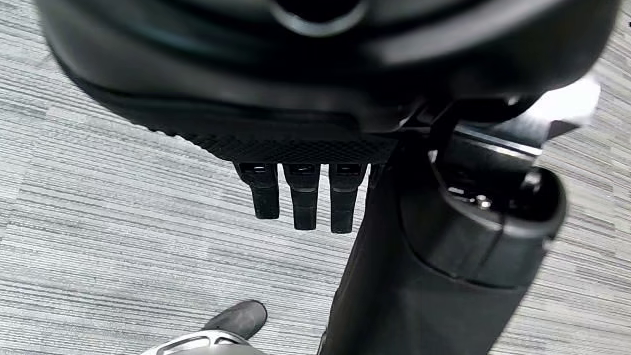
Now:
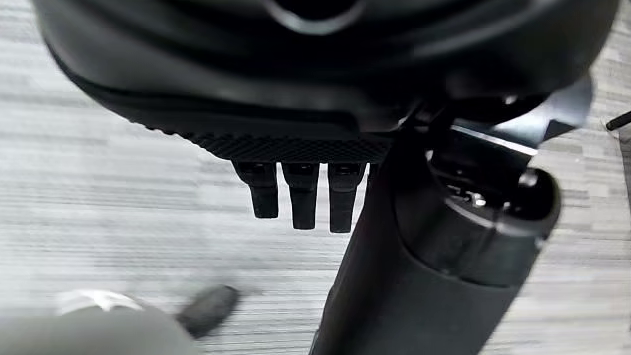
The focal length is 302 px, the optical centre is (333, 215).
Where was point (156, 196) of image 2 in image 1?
hidden
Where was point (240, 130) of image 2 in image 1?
on the gripper
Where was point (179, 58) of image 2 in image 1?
on the gripper
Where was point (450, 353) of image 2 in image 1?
on the gripper
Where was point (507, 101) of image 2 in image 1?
on the gripper
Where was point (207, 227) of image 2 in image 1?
hidden
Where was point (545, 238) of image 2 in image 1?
on the gripper
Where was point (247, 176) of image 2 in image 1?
on the gripper
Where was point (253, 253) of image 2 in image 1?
hidden
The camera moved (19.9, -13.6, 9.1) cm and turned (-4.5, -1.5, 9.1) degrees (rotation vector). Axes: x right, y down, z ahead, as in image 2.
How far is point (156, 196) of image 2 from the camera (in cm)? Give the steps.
In image 1: hidden, so can't triangulate
Estimated depth ≈ 56.0 cm
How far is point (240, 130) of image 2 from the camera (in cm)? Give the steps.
In image 1: it moves with the camera, so can't triangulate
Estimated depth ≈ 6.5 cm
